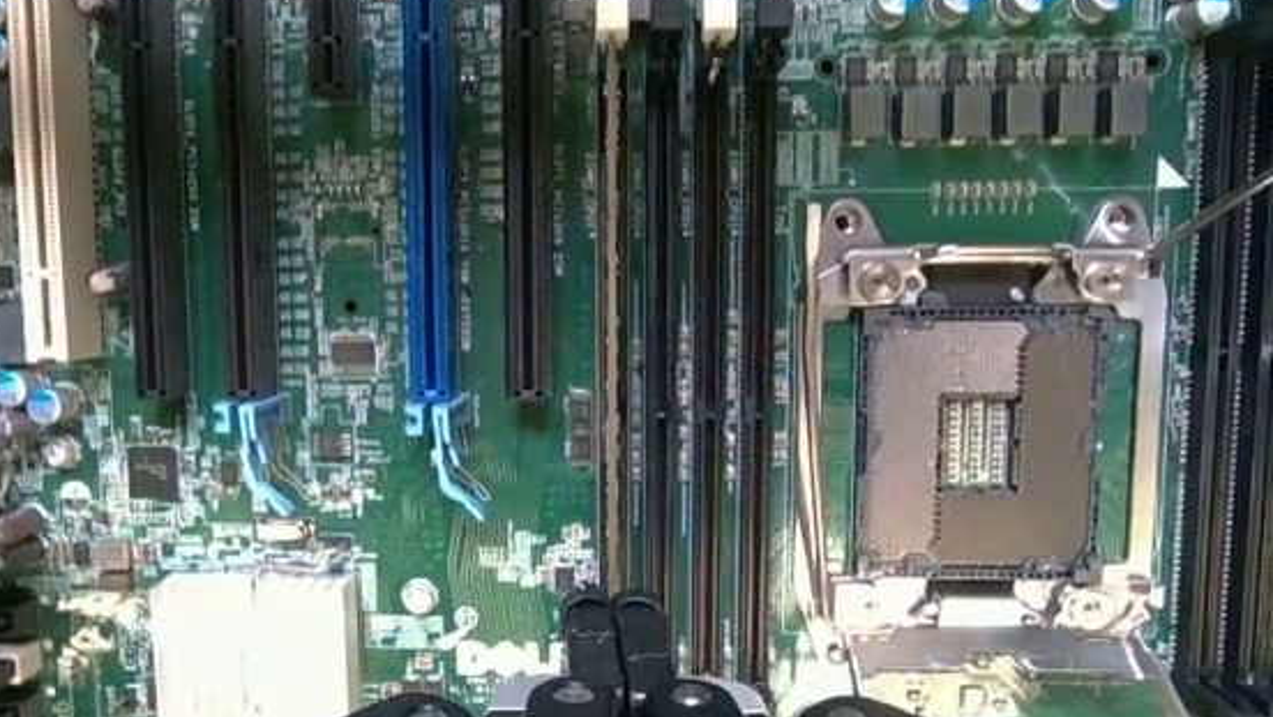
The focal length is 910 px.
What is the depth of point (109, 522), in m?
0.209
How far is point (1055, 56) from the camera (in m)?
0.185
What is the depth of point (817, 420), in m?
0.194
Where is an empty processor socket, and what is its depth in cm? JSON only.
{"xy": [985, 436], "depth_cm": 19.3}
